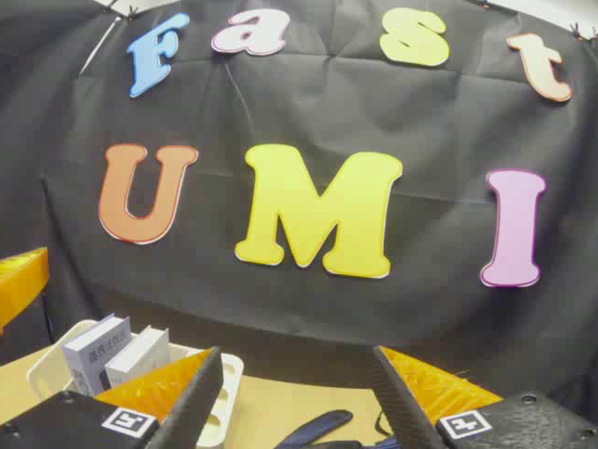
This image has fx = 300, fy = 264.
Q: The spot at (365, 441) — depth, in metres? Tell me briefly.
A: About 0.447 m from the camera.
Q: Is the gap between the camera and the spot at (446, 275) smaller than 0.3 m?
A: Nope.
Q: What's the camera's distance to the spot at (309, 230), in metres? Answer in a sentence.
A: It's roughly 0.649 m from the lens.
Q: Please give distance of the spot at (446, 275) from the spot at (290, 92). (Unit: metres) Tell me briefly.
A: About 0.588 m, straight-line.
